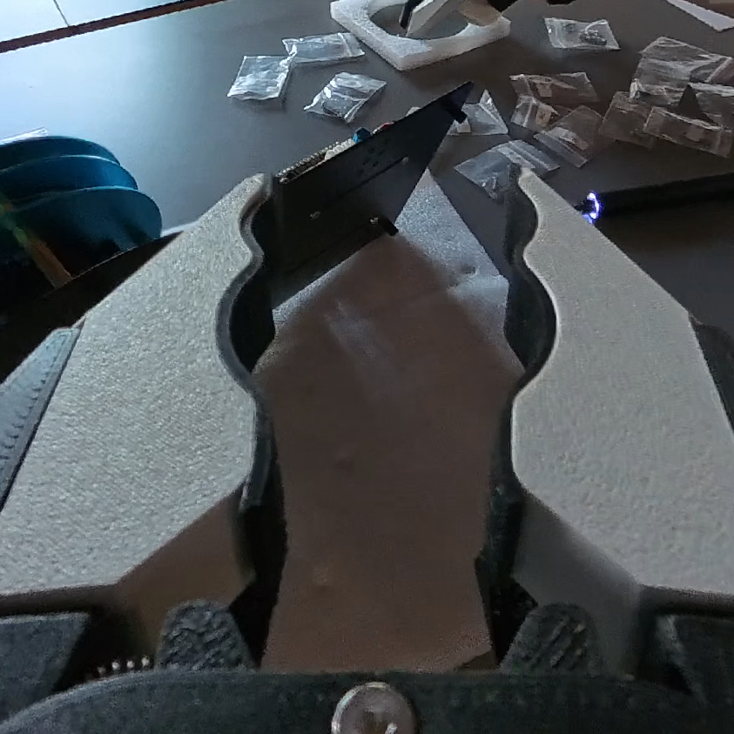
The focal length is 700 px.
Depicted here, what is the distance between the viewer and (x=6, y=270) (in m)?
0.255

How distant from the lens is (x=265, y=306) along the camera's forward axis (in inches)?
4.28

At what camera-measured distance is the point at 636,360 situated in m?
0.087

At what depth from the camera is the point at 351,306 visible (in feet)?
1.286

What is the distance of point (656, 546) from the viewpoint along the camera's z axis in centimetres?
6.9

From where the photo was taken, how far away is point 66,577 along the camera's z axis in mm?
70

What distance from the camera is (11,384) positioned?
0.088 meters

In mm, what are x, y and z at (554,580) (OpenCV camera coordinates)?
(19, 20, 75)

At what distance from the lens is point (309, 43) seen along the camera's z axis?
1.843 feet

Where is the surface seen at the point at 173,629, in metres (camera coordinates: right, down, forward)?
(-0.016, 0.021, 0.065)

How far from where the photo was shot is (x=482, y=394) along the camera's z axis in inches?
14.11

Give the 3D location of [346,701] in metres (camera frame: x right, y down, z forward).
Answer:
(-0.001, 0.024, 0.058)
